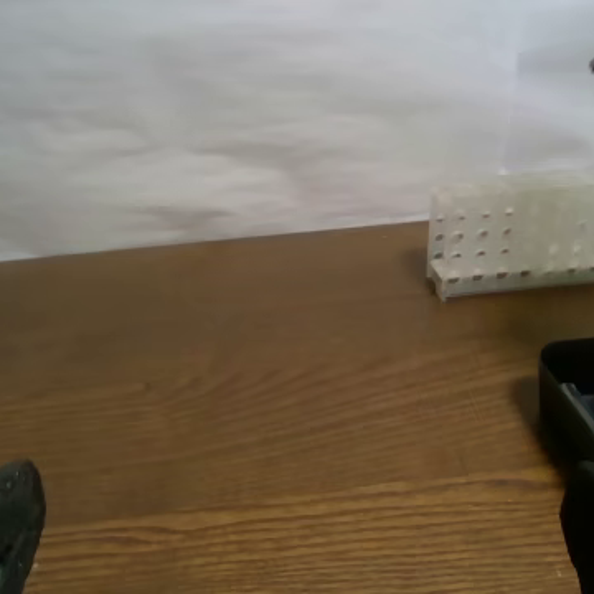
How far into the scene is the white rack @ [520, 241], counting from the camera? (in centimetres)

Around 46.8 cm.

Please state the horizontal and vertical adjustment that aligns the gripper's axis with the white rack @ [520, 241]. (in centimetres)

Move 17.0 cm right and 9.1 cm down.

